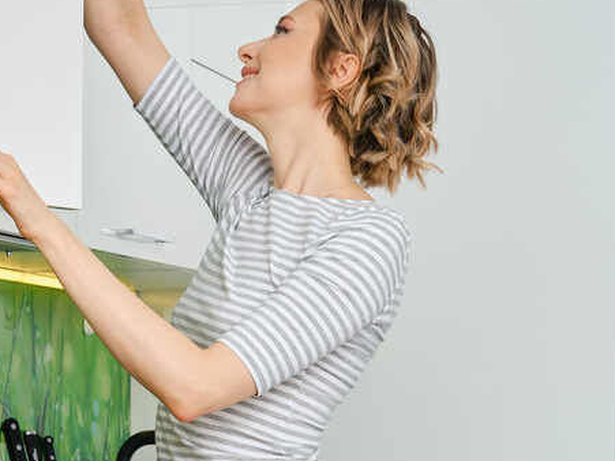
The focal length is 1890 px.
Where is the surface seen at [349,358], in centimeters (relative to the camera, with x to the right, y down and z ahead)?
(5, 14, 207)

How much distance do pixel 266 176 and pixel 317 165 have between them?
5.5 inches

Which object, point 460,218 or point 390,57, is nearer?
point 390,57

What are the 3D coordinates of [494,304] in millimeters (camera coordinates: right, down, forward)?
(355, 142, 3659)

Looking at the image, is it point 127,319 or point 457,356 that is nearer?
point 127,319

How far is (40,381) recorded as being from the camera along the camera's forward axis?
11.2ft

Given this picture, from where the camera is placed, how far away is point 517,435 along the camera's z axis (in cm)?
364

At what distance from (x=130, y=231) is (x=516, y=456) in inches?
42.2

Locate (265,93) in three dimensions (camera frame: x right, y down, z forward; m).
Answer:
(-0.05, -0.16, 2.19)

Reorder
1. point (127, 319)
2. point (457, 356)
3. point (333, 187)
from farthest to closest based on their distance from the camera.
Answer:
point (457, 356) > point (333, 187) > point (127, 319)

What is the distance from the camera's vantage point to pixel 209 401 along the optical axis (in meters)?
1.84

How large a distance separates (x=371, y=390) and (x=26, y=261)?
0.94 metres

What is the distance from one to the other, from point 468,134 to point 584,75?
24 cm

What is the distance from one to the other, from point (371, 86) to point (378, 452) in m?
1.63

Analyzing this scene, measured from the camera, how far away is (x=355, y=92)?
84.9 inches

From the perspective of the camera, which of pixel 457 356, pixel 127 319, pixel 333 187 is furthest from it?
pixel 457 356

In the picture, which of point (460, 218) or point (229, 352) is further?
point (460, 218)

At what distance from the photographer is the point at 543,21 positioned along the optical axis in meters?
3.67

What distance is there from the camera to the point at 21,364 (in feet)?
10.9

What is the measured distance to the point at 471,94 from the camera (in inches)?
145

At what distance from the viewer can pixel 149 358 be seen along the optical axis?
179 centimetres

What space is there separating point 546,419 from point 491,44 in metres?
0.72

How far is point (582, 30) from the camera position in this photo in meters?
3.65
